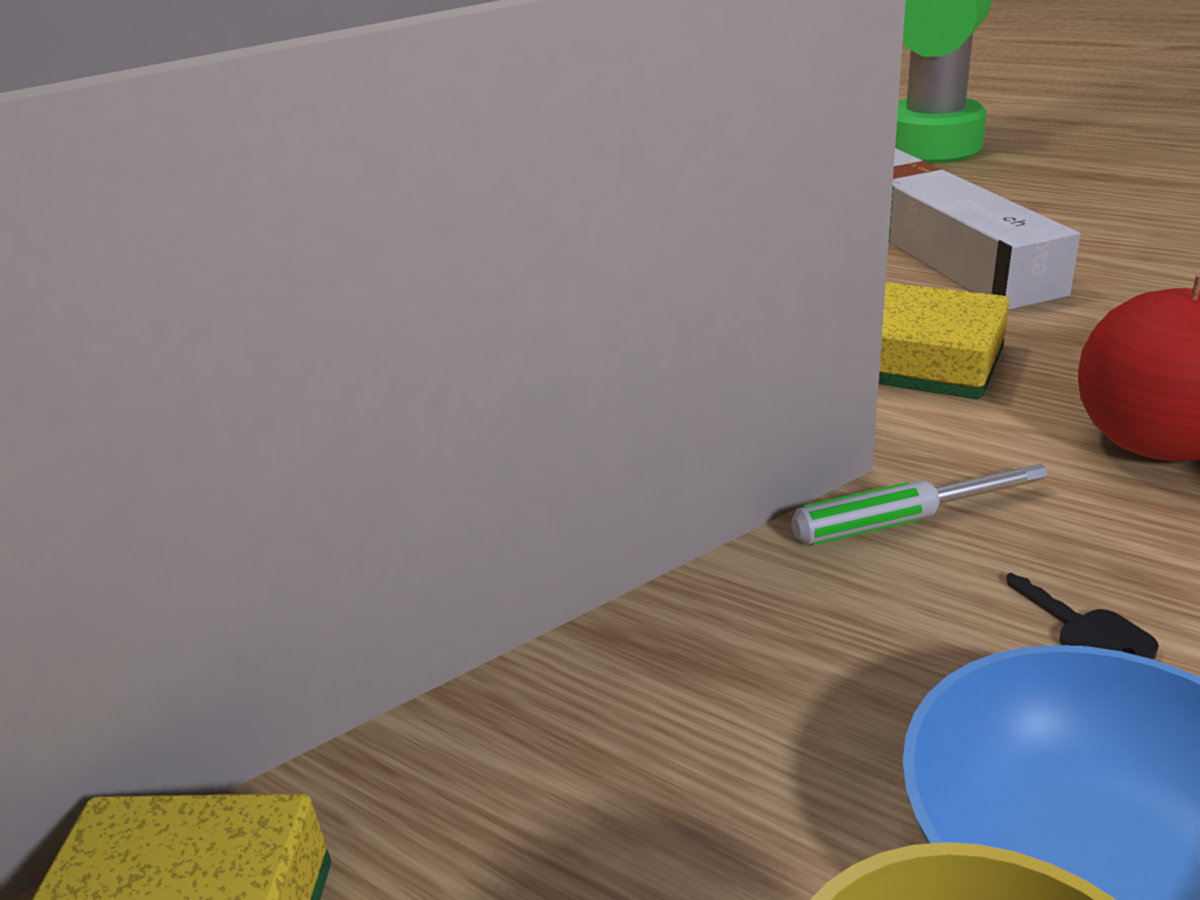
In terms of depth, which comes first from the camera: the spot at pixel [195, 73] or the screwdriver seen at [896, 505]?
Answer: The spot at pixel [195, 73]
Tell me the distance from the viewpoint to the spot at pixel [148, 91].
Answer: 247 millimetres
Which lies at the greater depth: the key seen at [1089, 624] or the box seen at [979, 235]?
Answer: The box
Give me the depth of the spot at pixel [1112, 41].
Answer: 1128 millimetres
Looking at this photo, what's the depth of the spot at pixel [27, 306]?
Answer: 252 millimetres
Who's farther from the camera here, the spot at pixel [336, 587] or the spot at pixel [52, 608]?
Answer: The spot at pixel [336, 587]
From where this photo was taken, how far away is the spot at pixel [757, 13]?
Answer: 335 millimetres
